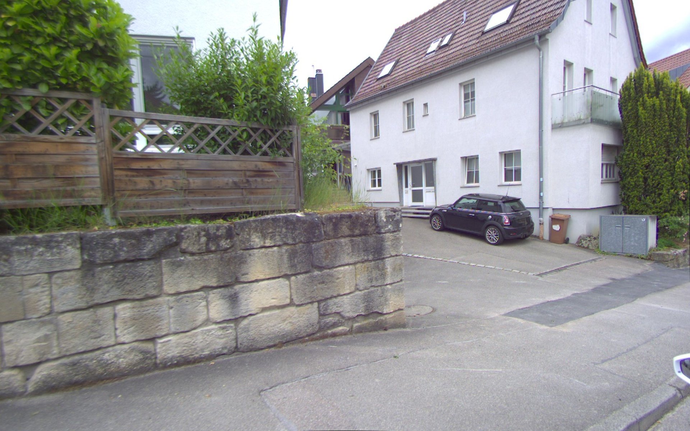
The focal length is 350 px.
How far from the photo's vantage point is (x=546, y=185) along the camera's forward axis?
38.7ft

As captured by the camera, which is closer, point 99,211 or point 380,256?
point 99,211

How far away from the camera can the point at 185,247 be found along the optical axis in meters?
2.89

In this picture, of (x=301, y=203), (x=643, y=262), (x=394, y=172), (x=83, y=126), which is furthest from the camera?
(x=394, y=172)

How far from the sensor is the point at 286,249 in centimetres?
336

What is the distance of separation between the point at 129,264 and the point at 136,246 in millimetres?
136

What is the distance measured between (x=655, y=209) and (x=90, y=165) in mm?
14152

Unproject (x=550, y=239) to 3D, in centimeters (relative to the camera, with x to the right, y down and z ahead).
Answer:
(669, 66, 1165)

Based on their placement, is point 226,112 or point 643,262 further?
point 643,262

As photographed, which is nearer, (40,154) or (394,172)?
(40,154)

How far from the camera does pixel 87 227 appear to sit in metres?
2.90

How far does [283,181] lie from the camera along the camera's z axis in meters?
3.82

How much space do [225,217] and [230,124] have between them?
36.0 inches

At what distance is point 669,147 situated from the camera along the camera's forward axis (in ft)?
34.7

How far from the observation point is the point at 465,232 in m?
12.5

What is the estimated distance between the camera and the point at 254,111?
3.73 m

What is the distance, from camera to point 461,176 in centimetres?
1471

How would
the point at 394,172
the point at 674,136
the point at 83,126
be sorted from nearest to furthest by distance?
the point at 83,126
the point at 674,136
the point at 394,172

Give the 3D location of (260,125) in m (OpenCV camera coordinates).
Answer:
(-0.92, -0.94, 3.73)

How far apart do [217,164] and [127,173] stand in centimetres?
76

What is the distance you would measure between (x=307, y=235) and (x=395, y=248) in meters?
1.16

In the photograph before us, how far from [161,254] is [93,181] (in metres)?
0.87

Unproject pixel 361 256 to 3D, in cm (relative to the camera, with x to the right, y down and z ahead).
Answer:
(15, 40, 384)
